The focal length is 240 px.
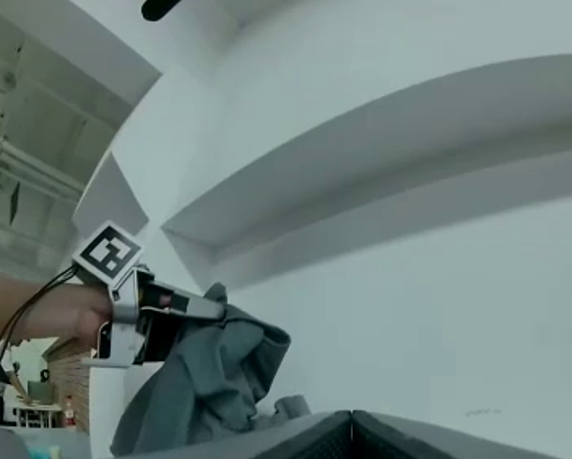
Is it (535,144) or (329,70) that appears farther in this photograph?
(329,70)

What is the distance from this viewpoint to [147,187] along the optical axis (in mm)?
622

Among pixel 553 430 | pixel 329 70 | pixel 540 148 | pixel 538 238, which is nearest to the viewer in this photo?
pixel 553 430

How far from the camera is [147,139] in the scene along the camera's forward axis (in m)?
0.670

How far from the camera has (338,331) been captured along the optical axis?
37.6 centimetres

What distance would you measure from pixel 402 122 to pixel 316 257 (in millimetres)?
284

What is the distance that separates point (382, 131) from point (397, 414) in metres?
0.445

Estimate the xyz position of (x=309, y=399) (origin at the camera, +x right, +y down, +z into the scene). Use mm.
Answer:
(27, 283, 349)

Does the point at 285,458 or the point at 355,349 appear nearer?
the point at 285,458

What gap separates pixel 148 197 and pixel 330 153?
0.454 meters

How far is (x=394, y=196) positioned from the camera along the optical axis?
1.413 ft

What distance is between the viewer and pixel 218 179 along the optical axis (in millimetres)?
508

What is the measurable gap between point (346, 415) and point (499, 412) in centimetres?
29.6

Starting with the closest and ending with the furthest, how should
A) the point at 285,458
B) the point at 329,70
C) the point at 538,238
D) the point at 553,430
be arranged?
the point at 285,458 < the point at 553,430 < the point at 538,238 < the point at 329,70

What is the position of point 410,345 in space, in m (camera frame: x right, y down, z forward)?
(0.176, 0.164, 0.293)

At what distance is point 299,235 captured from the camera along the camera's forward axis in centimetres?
52.9

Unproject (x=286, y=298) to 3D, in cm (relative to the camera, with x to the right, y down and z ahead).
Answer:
(-0.2, 13.4, 47.7)

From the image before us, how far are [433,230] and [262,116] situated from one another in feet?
1.339

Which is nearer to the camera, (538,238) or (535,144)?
(538,238)

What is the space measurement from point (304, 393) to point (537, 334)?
0.379 m

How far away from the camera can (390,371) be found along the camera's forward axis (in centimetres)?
29.2

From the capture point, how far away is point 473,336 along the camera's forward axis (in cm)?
24.4

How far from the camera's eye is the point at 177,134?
0.762 meters
